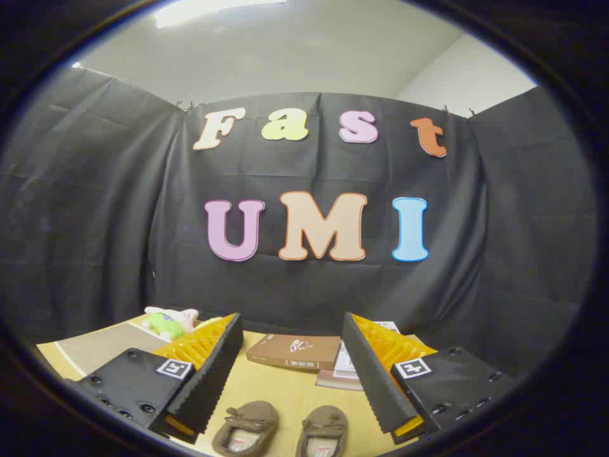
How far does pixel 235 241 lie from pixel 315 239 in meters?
0.36

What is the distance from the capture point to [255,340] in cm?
62.1

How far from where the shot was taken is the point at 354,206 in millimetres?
858

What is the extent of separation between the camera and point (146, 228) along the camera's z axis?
2.856 feet

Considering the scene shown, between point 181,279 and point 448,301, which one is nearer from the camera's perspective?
point 448,301

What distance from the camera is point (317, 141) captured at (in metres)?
0.91

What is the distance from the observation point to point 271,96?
98.0 centimetres

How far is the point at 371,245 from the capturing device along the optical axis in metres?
0.84

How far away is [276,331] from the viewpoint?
0.81m

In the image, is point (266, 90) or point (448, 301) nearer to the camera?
point (448, 301)

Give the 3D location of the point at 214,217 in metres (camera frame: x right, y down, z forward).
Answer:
(-0.427, -0.064, 0.928)

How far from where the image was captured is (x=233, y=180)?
3.078 feet

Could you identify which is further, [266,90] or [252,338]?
[266,90]

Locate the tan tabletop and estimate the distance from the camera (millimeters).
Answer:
(281, 387), 364 millimeters

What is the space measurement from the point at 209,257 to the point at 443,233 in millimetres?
1100

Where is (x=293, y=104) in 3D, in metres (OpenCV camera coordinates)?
(-0.056, -0.786, 0.953)

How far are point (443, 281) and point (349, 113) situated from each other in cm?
104.8

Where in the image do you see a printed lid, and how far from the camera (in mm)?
[294,352], 478 mm

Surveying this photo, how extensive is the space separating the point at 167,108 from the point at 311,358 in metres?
1.65
